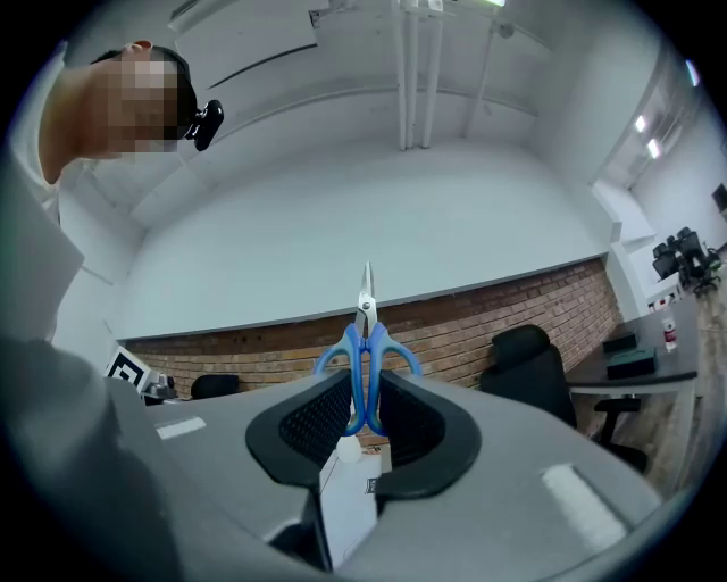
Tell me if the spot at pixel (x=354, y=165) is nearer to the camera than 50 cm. Nope.
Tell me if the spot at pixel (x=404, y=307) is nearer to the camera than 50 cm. Nope.
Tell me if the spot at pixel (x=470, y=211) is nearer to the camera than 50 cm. Nope.
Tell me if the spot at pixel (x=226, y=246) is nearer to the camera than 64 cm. Nope.
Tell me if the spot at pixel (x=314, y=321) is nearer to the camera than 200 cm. Yep.
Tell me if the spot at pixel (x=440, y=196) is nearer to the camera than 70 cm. Nope.
